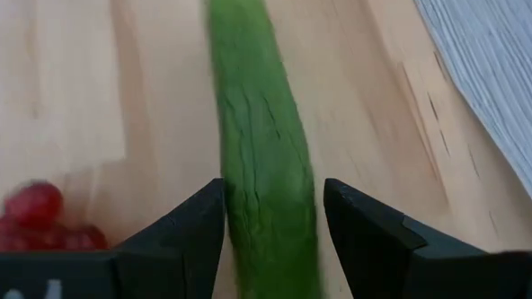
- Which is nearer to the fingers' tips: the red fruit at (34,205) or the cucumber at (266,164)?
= cucumber
